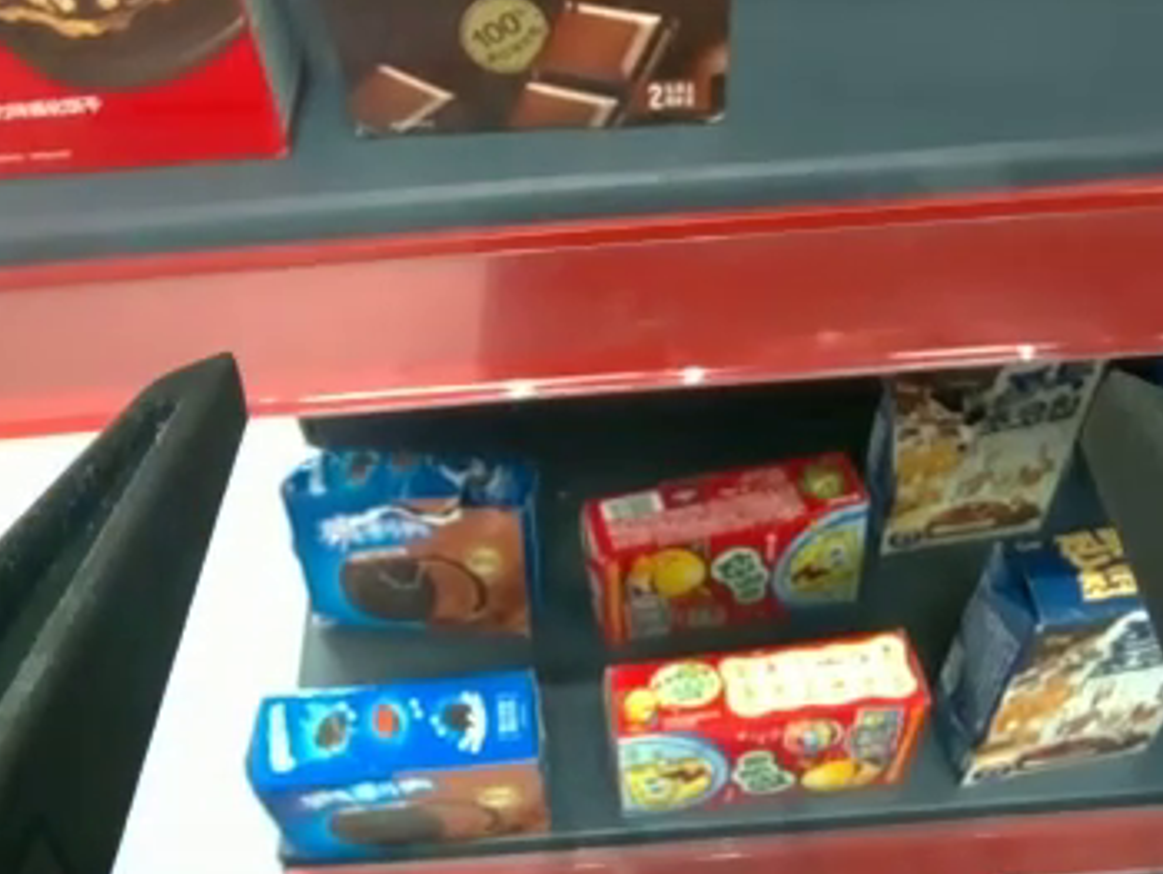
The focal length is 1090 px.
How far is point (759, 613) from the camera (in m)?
0.587
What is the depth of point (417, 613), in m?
0.587
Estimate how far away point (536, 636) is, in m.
0.595
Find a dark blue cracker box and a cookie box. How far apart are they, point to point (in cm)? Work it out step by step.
Dark blue cracker box: pixel (390, 765), depth: about 47.2 cm
Cookie box: pixel (782, 719), depth: about 48.4 cm
Gap across the image: about 17.3 cm
Depth gap = 48.4 - 47.2 = 1.2 cm
Straight-line distance = sqrt(gap across the image^2 + depth gap^2) = sqrt(17.3^2 + 1.2^2) = 17.3 cm
